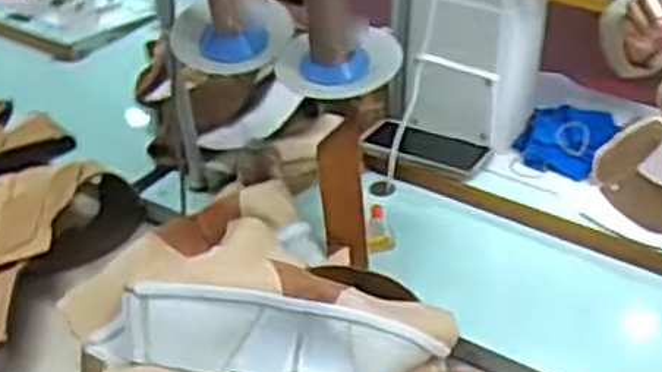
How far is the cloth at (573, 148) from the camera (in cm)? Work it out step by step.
Edges: (514, 140), (609, 140)
Actual size: about 12.3 cm
Size in pixels = 609 - 514 = 95 px
Focal length: about 900 px
Distance = focal length * actual size / size in pixels = 900 * 12.3 / 95 = 116.5 cm
